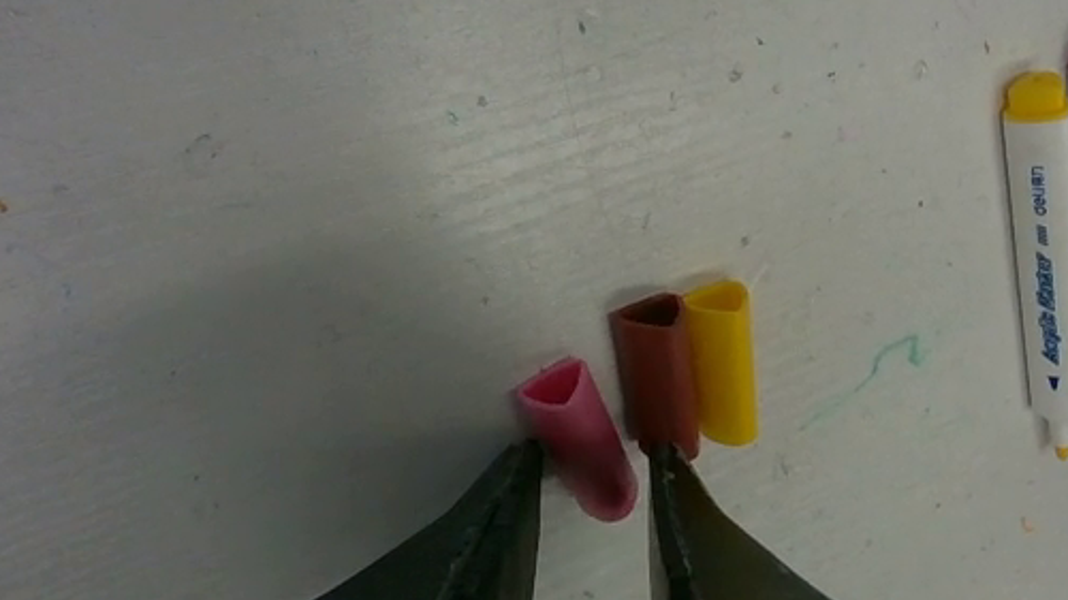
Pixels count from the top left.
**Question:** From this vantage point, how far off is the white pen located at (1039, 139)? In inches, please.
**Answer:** 6.7 inches

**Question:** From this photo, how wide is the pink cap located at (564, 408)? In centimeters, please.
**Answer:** 1.2 centimeters

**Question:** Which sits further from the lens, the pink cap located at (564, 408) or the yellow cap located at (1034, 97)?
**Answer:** the yellow cap

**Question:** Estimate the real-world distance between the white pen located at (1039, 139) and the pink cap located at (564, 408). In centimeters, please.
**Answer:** 11.1 centimeters

